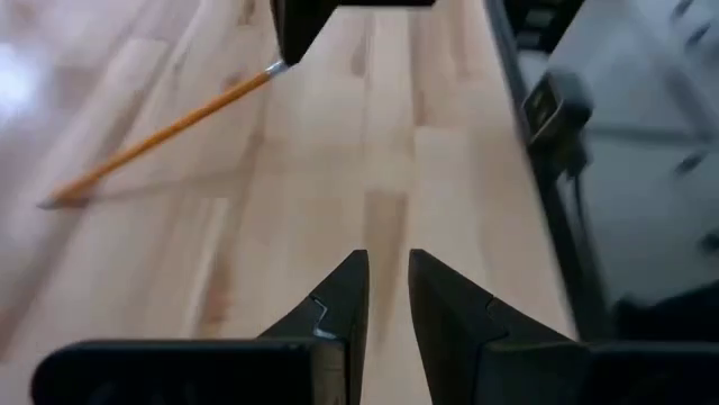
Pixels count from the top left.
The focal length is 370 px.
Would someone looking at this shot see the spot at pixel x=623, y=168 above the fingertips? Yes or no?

Yes.

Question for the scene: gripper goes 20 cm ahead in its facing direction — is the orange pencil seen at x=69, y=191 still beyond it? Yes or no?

No

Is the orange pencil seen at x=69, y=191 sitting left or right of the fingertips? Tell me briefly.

Left, that's it.

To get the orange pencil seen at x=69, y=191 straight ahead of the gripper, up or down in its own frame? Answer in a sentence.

It's down.

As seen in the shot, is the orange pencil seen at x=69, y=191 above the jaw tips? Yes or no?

Yes.

